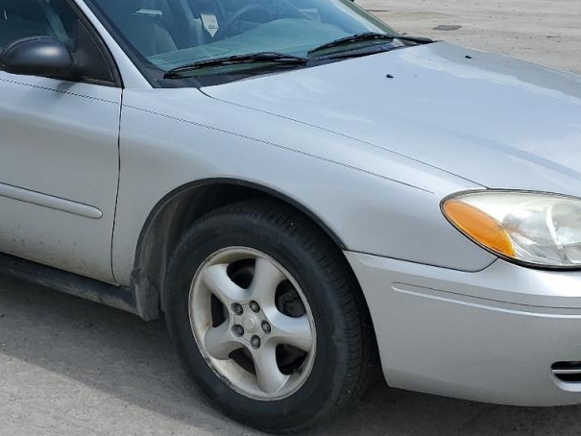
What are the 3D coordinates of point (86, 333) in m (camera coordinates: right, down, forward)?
(-0.82, 0.46, 4.25)

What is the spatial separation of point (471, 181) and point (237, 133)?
745mm

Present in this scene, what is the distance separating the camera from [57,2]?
3884mm

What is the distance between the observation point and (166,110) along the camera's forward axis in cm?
349

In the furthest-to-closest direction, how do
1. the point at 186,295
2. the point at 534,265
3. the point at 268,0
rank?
the point at 268,0, the point at 186,295, the point at 534,265

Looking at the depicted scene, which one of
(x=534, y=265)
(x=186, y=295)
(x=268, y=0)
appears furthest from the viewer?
(x=268, y=0)

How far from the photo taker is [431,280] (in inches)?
119

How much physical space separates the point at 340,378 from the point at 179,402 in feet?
2.38

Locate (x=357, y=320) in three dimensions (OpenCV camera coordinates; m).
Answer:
(0.20, 0.30, 3.18)

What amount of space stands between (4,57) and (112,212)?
651 mm

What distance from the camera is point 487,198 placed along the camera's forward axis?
3.03 m

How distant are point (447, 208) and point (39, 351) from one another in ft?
6.04

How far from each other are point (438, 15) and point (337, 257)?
48.3 ft

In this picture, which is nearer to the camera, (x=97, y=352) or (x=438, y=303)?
(x=438, y=303)

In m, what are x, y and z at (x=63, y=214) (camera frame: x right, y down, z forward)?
(-0.81, -0.01, 3.78)

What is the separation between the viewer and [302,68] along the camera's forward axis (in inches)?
149

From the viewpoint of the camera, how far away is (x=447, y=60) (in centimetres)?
417

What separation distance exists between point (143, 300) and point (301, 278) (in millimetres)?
739

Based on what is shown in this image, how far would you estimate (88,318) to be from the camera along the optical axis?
441 centimetres

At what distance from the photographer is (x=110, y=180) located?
11.9ft

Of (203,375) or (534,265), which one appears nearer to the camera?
(534,265)

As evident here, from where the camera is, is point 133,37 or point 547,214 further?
point 133,37

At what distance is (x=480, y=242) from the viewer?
297 cm
